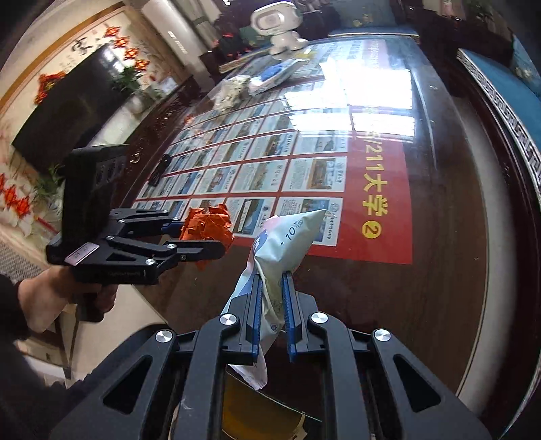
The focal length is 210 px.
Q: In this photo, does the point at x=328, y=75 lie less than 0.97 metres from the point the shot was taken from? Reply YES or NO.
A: YES
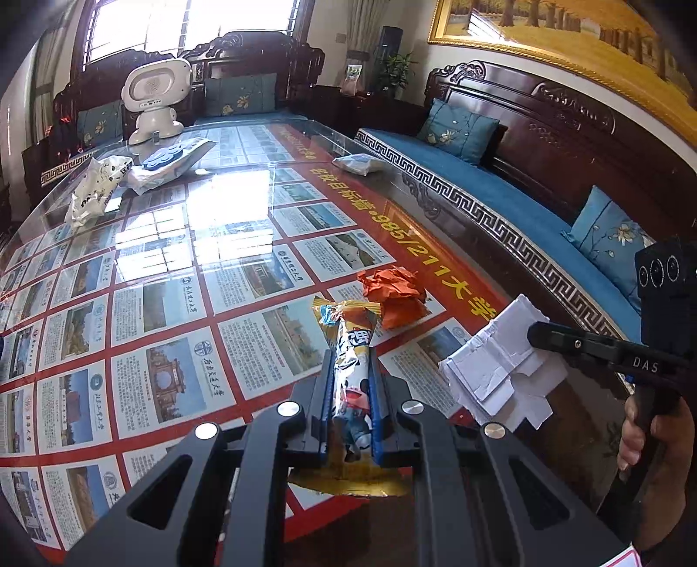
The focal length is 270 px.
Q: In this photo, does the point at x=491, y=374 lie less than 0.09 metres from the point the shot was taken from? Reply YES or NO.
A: NO
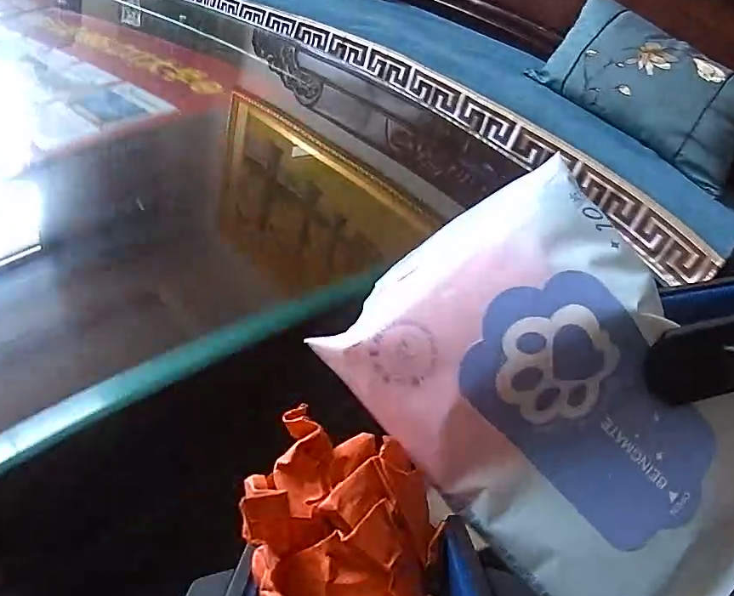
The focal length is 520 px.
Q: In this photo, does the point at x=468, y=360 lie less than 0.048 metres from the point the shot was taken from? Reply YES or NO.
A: NO
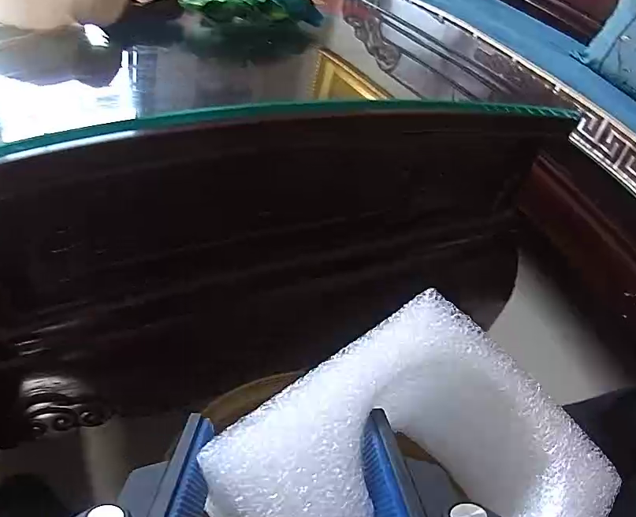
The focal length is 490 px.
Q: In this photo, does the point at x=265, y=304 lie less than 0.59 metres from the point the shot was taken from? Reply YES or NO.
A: YES
